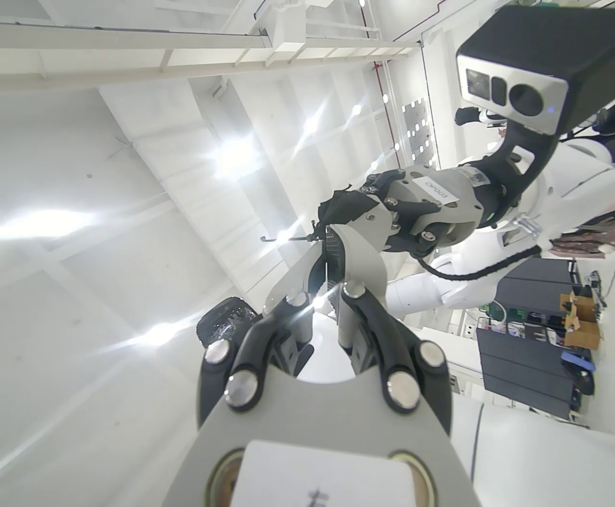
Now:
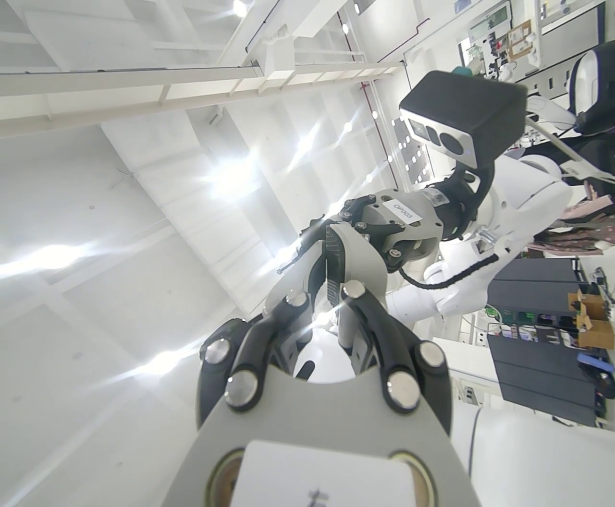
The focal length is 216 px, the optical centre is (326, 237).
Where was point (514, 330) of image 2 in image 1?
[503, 326]
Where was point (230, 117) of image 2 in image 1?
[234, 90]
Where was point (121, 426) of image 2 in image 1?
[118, 391]
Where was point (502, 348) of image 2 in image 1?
[490, 342]
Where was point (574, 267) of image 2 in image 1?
[570, 269]
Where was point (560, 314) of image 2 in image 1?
[551, 313]
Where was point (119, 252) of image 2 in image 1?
[118, 223]
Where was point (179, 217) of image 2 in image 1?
[179, 192]
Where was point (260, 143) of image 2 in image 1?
[264, 121]
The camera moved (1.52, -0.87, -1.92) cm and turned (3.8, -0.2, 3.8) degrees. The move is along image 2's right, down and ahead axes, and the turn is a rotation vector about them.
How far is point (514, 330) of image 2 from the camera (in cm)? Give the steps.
In image 1: (503, 326)
Lens distortion: small
With the camera's turn undone = (503, 326) rotated by (-3.8, 0.2, -3.8) degrees = (516, 331)
Disparity in x = 516 − 514 = 2 px, too small to triangulate
Depth ≈ 390.5 cm
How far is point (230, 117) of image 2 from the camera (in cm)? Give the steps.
In image 1: (234, 90)
Lens distortion: small
With the camera's turn undone = (234, 90) rotated by (-3.8, 0.2, -3.8) degrees = (230, 116)
Disparity in y = 116 − 117 = -1 px, too small to triangulate
Depth ≈ 447.4 cm
